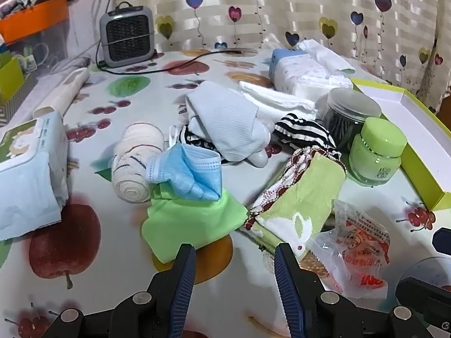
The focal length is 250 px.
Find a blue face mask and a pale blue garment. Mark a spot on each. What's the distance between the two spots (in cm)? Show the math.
Blue face mask: at (190, 170), depth ≈ 18.0 cm
Pale blue garment: at (226, 122), depth ≈ 21.9 cm
Gap across the image ≈ 5.3 cm
Depth gap = 21.9 - 18.0 = 3.9 cm
Straight-line distance = sqrt(gap across the image^2 + depth gap^2) = sqrt(5.3^2 + 3.9^2) = 6.6 cm
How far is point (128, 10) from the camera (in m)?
0.392
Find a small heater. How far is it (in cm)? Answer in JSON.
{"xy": [127, 35], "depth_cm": 42.5}
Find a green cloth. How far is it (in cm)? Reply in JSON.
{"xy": [190, 219], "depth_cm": 19.7}
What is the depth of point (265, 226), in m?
0.172
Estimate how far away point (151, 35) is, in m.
0.455
